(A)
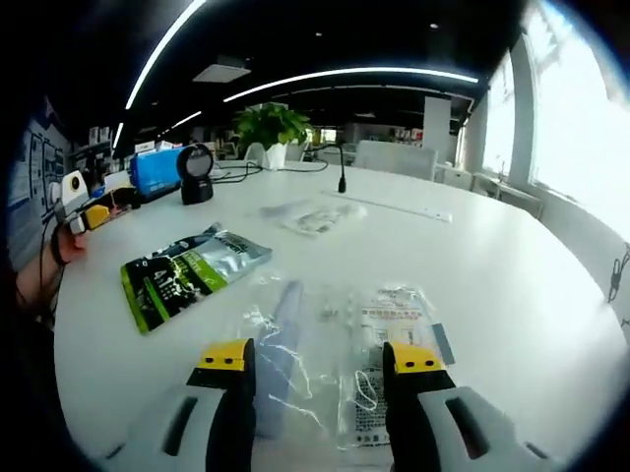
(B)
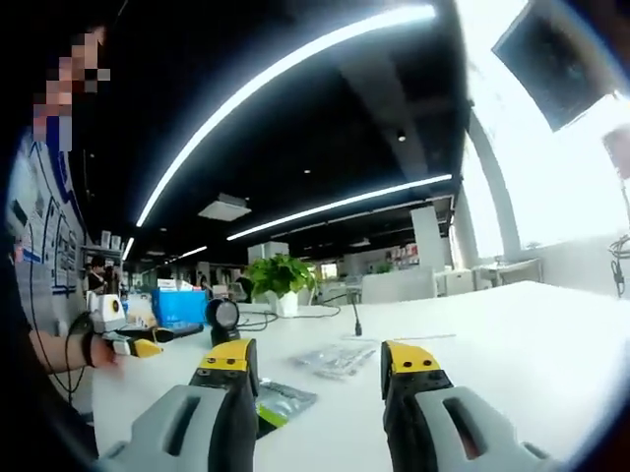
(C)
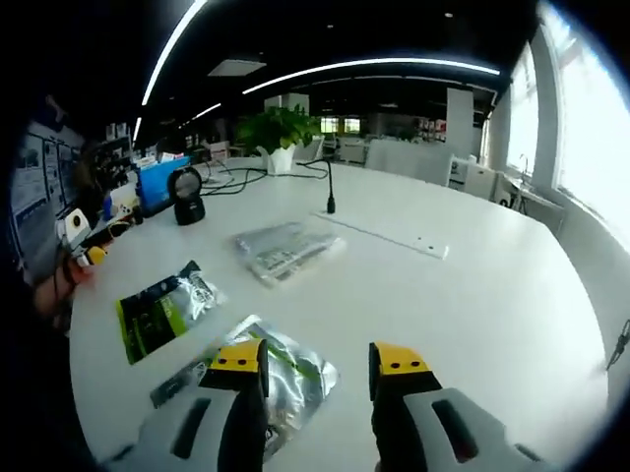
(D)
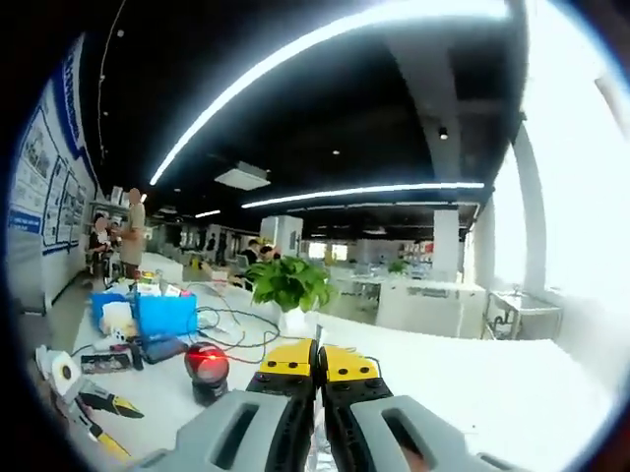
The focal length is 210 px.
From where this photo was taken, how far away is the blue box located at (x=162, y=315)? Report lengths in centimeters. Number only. 46.8
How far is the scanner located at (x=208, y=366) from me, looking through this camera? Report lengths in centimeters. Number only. 28.6
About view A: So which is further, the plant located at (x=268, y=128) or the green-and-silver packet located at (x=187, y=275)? plant
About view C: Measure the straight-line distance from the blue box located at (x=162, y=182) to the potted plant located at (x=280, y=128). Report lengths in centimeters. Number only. 50.4
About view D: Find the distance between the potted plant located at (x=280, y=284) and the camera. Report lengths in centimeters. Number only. 75.2
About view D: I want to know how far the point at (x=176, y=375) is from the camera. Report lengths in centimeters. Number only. 32.4
